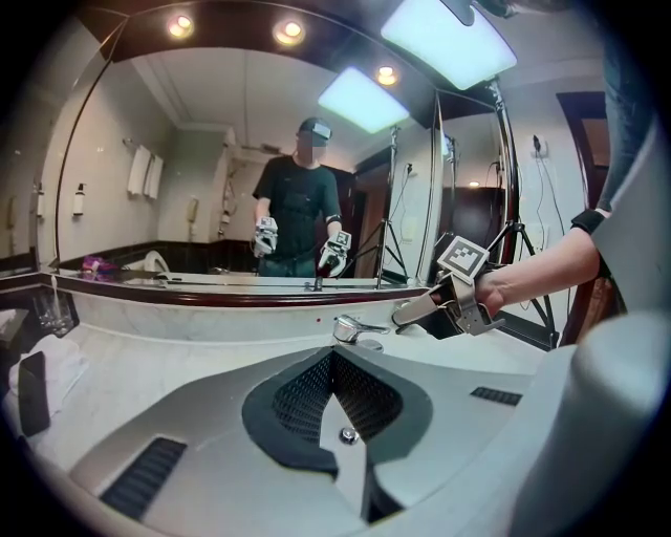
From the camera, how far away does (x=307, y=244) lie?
3.321 feet

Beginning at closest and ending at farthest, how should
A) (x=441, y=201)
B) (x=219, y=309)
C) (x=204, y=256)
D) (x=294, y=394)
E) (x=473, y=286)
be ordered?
(x=294, y=394) < (x=473, y=286) < (x=219, y=309) < (x=441, y=201) < (x=204, y=256)

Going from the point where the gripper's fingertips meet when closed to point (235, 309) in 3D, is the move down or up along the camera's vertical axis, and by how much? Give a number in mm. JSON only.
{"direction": "down", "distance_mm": 44}

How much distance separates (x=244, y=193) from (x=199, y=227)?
723 mm

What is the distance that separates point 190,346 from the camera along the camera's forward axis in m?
0.272

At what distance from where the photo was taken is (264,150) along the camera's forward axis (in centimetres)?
152.9

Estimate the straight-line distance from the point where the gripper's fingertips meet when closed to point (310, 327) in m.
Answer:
0.331

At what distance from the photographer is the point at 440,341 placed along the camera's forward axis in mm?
441

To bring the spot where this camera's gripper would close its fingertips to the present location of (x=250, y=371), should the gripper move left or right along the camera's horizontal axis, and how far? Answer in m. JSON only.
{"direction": "left", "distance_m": 0.049}

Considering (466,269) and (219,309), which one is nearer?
(466,269)

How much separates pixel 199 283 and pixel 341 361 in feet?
2.662

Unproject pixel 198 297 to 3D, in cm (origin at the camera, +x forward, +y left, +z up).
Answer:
(28.0, 28.2, -6.6)

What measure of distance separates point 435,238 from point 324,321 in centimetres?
81.1

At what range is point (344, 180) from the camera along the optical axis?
177.6cm

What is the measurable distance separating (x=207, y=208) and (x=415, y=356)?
72.91 inches

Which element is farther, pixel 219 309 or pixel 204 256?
pixel 204 256

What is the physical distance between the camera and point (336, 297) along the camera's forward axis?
42.6 cm

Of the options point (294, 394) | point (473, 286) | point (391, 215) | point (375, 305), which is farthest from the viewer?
point (391, 215)

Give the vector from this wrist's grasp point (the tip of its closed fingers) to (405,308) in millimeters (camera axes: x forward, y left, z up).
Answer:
(144, -123, -19)

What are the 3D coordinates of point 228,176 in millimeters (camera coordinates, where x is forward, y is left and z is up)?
(1541, 1211, 1078)

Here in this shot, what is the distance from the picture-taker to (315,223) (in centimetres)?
100.3

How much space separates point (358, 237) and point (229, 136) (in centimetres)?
190.7

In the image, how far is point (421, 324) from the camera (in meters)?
0.269

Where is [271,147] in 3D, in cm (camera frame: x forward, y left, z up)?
(152.2, 68.4, 139.8)

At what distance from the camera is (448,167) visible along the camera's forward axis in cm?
71.7

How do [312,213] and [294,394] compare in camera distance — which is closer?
[294,394]

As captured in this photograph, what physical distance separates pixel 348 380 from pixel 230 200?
2154 millimetres
